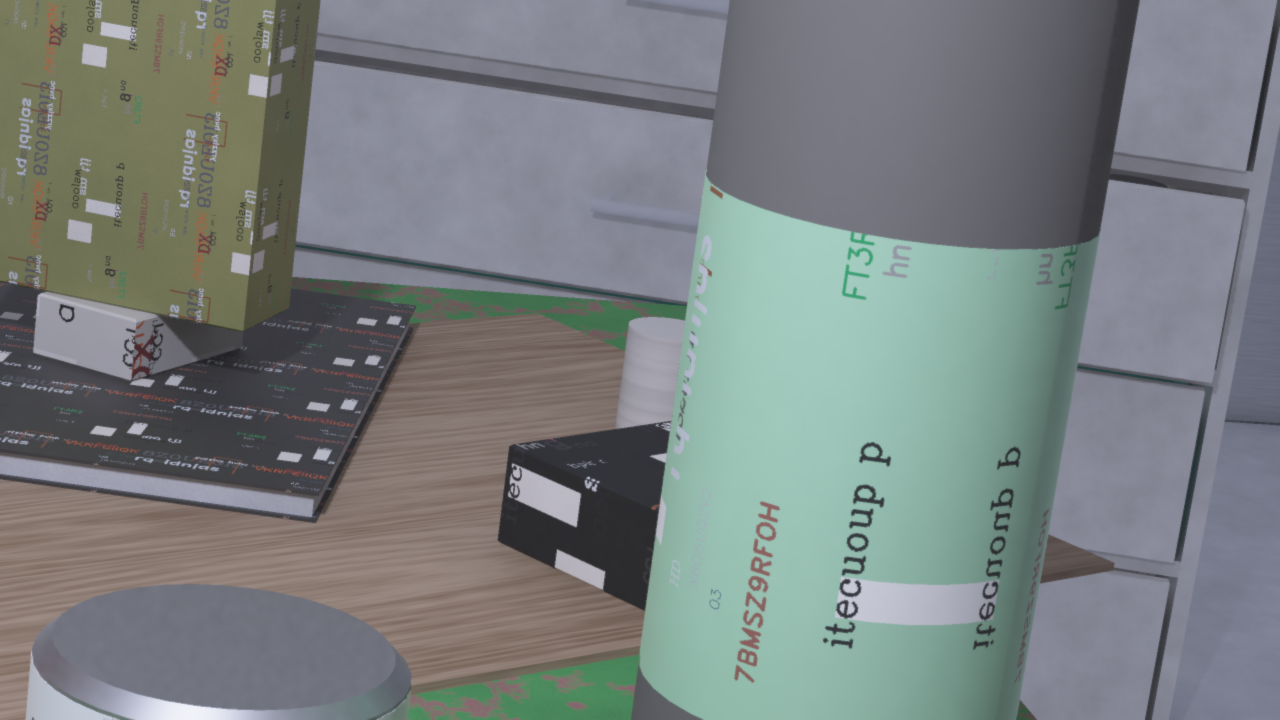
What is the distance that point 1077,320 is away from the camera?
662 millimetres

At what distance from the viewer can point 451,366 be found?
1.07 meters

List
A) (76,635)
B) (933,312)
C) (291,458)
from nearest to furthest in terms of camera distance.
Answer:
(933,312) → (76,635) → (291,458)

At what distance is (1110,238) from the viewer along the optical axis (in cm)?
236.1

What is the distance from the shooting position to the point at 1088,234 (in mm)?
655

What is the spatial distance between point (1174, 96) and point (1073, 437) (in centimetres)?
28.5

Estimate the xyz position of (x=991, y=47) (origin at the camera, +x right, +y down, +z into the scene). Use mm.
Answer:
(72, -64, 623)

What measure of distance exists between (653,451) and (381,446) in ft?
0.37

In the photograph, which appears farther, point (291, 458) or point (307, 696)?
point (291, 458)

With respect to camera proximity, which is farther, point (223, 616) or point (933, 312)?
point (223, 616)

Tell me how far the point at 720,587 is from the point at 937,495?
5.3cm

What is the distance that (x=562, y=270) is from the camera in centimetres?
242.0

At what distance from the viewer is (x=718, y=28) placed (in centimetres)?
239.8

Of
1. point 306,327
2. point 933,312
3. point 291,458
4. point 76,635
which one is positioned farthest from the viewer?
point 306,327

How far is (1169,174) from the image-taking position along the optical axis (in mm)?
2395

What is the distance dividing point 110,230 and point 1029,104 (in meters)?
0.42

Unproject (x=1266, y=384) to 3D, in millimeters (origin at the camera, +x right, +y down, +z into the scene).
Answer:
(744, 29, 3618)

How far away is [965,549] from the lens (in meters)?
0.66

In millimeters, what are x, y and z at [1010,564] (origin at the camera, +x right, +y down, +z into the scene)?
(81, 45, 665)

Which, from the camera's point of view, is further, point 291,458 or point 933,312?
point 291,458

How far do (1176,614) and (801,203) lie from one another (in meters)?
1.90

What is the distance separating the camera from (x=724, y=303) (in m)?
0.66

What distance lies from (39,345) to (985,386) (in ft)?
1.40
